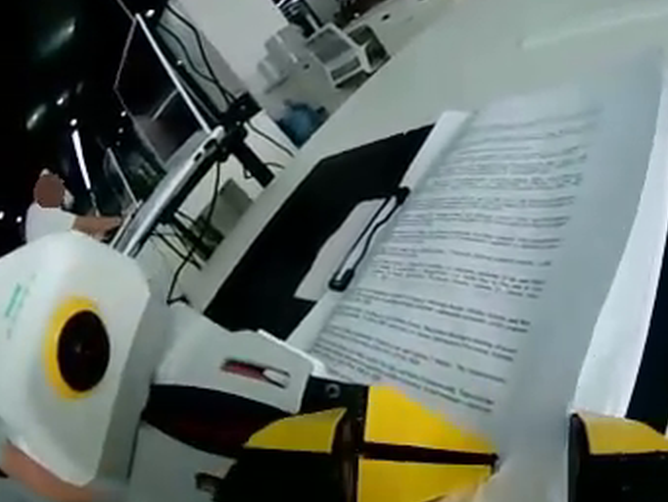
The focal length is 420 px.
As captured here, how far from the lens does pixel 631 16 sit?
0.285 meters

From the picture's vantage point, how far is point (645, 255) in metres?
0.130

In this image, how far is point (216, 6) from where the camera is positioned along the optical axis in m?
3.928

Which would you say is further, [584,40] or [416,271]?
[584,40]

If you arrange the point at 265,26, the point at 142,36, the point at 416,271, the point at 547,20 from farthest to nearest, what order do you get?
the point at 265,26, the point at 142,36, the point at 547,20, the point at 416,271

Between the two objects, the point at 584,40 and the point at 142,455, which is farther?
the point at 584,40

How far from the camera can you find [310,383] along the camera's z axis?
0.138 metres

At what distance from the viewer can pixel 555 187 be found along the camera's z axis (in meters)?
0.195

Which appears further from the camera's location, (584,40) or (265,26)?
(265,26)

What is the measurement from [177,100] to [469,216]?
559 millimetres

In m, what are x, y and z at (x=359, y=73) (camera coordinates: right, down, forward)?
(0.147, -1.420, 3.133)

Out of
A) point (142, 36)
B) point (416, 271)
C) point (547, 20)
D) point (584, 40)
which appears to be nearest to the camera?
point (416, 271)

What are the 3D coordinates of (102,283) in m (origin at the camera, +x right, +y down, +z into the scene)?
(-0.073, 0.010, 0.114)

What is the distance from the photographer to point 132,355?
0.397 feet

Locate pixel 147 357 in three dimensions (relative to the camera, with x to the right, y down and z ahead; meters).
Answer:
(-0.067, 0.036, 0.132)

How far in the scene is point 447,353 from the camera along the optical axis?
6.81 inches

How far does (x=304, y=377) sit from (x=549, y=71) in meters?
0.336

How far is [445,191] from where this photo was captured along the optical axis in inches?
10.31

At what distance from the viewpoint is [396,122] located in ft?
1.583

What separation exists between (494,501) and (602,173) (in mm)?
165

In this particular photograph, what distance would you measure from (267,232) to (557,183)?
1.252ft

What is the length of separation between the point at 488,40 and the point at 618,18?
221 millimetres

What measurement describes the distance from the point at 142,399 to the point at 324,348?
5.06 inches
